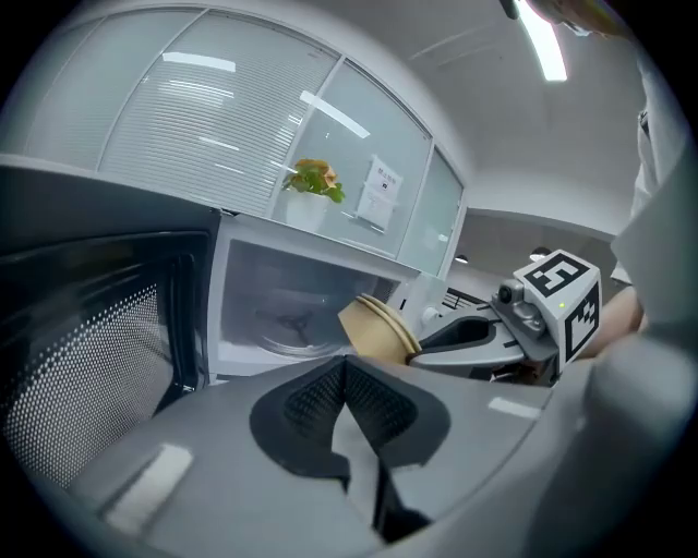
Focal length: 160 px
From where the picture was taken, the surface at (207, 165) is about fifty-eight centimetres away.
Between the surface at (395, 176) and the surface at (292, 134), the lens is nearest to the surface at (292, 134).
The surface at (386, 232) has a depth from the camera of one hundred thirty centimetres.
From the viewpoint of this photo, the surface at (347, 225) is one hundred ten centimetres away.
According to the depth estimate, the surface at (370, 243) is one hundred twenty-five centimetres from the camera.
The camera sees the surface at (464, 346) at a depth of twelve centimetres.
